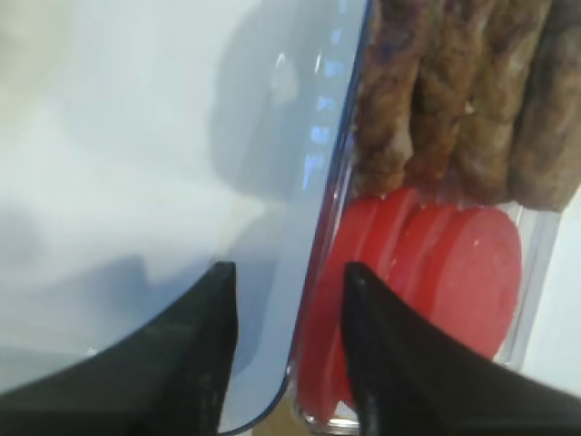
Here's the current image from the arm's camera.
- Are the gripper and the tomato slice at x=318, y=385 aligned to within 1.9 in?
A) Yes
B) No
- A)
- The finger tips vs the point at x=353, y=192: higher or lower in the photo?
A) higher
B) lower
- B)
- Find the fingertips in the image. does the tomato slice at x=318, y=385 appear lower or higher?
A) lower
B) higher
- A)
